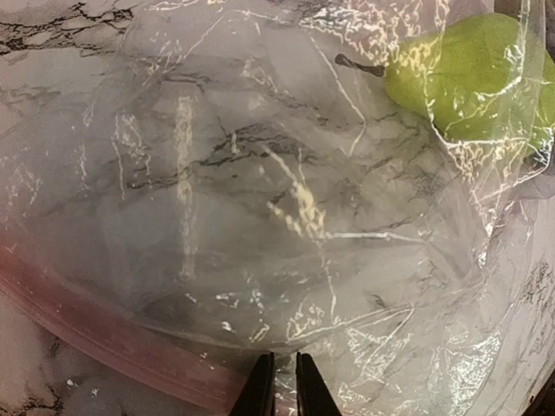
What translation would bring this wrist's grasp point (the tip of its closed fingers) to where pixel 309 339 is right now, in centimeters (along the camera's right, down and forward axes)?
(0.9, -0.6, 0.9)

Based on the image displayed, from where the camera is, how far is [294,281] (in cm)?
10.0

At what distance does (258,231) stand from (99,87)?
0.235 ft

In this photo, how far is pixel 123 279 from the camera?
7.8 centimetres

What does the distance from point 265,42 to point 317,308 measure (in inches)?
4.02

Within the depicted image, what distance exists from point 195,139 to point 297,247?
50mm

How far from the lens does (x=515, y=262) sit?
18.3cm

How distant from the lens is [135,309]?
0.258ft

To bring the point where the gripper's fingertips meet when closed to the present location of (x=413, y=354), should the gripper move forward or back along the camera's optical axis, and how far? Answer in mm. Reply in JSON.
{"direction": "forward", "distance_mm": 34}

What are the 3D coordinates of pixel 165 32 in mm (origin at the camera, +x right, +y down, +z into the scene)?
(-41, -63, 83)

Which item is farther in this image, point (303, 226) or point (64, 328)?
point (303, 226)

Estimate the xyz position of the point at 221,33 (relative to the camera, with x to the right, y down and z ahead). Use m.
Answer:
(-0.022, -0.066, 0.091)

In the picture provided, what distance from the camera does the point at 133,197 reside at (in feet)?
0.26

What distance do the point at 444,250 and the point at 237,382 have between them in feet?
0.39

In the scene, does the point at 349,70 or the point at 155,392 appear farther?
the point at 349,70

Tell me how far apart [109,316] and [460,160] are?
0.589 ft

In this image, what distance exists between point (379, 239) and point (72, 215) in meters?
0.11

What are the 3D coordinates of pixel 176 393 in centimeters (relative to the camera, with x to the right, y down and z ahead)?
(-3.6, 6.0, 8.2)

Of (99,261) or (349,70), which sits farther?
(349,70)

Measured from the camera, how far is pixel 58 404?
0.210 ft

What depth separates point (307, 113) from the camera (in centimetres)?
10.5

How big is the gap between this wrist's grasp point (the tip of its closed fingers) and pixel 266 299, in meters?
0.03

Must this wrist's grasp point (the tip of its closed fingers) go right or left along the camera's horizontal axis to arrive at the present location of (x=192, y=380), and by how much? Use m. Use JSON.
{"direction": "left", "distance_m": 0.032}

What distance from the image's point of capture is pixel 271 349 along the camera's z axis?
9.6 centimetres

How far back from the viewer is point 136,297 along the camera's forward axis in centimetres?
7.9
